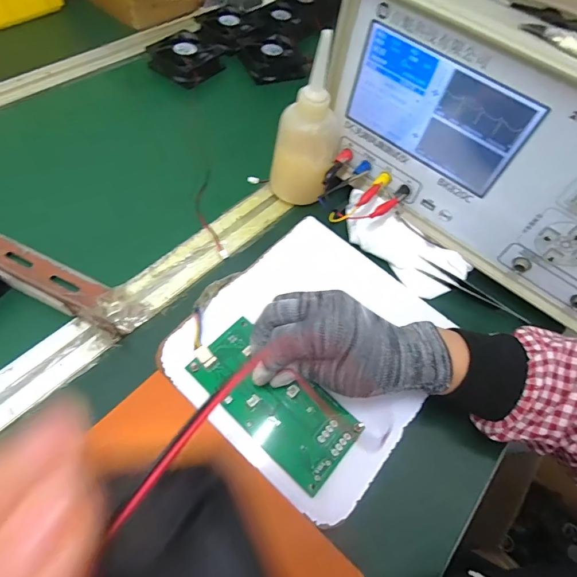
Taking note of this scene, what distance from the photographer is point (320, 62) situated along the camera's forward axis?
319mm

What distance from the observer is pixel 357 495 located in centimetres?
27.2

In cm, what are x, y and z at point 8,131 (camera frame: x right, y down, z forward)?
(-33.7, -18.9, 45.4)

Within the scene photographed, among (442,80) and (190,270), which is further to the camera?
(190,270)

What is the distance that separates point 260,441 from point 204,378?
0.211 ft

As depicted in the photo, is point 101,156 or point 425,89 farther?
point 101,156

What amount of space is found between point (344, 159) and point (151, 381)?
0.29 m

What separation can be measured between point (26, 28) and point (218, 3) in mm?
301

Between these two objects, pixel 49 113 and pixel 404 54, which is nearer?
pixel 404 54

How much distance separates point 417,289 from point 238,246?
0.615ft

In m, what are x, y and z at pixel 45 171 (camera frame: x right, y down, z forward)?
(-0.303, -0.146, 0.471)

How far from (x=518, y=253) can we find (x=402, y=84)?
7.48 inches

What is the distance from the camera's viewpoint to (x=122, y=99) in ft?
1.68

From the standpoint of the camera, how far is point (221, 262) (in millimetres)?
375

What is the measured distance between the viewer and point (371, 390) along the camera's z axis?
10.64 inches

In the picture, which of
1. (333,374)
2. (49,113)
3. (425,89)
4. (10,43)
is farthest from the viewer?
(10,43)

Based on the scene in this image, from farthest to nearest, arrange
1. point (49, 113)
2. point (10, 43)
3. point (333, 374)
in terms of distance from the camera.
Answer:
point (10, 43) → point (49, 113) → point (333, 374)

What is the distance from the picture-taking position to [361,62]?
345 mm

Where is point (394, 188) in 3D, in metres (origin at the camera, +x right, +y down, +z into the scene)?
(0.113, -0.107, 0.403)

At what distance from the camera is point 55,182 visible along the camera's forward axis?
477mm

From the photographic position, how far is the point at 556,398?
0.28 meters

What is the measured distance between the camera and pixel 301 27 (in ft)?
2.05

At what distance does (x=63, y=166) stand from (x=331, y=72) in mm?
355
